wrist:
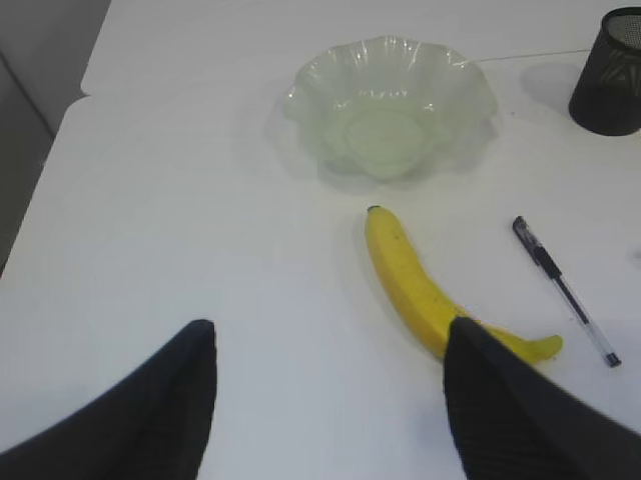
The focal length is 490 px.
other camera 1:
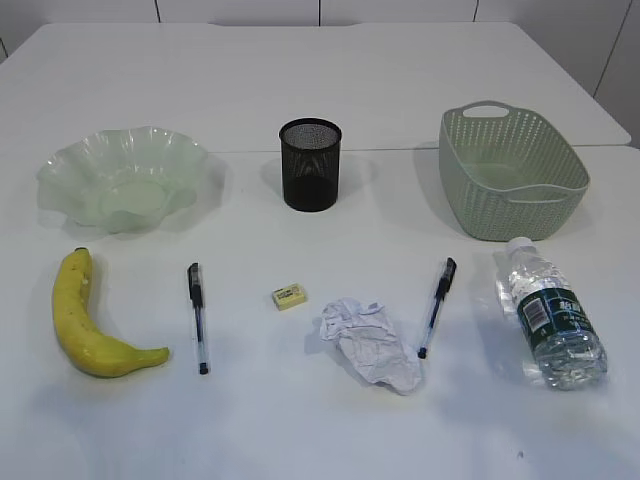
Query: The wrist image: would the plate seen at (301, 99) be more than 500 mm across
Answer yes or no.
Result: no
